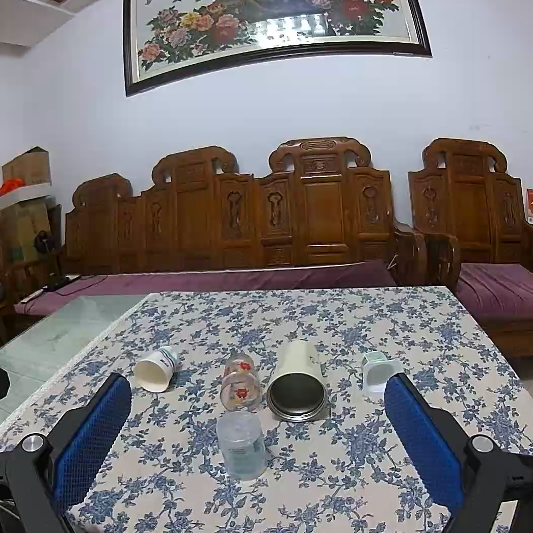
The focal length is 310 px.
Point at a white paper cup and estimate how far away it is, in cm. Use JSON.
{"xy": [156, 368], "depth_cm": 53.8}
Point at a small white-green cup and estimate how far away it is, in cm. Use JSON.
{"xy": [379, 371], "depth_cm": 47.4}
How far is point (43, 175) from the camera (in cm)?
185.3
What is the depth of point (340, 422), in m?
0.437
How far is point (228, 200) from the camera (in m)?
1.635
